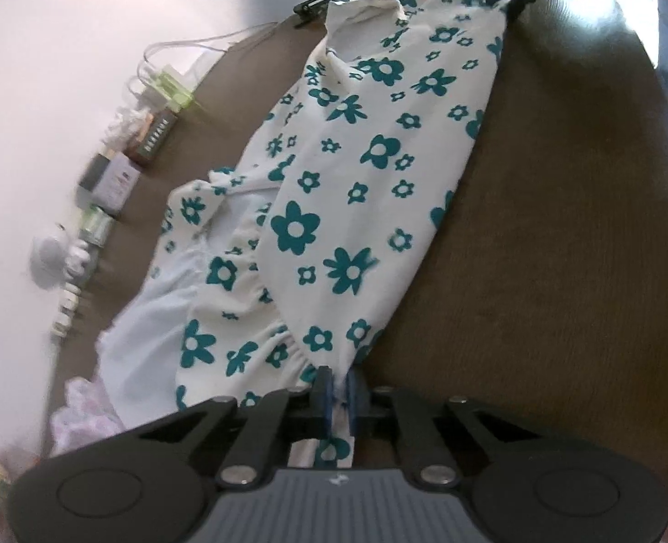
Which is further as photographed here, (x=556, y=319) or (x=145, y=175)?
(x=145, y=175)

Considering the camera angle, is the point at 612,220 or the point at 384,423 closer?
the point at 384,423

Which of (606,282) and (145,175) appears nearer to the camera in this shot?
(606,282)

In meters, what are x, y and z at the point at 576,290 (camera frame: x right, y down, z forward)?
(0.115, 0.008, 0.129)

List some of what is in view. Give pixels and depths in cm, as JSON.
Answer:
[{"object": "brown table", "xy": [544, 238], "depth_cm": 14.6}]

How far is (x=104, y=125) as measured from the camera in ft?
1.610

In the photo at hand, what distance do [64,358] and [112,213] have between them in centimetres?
26.7

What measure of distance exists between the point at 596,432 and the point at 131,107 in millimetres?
782

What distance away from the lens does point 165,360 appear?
210 mm

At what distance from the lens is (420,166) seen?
0.187 m

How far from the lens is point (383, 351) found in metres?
0.164

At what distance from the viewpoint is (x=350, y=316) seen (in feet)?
0.520

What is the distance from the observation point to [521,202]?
159 millimetres

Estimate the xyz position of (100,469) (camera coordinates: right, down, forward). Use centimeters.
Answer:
(-4.9, 4.0, 4.8)

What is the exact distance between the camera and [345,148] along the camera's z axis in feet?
0.694

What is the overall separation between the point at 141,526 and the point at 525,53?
1.090 feet

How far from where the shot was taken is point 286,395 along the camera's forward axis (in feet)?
0.324
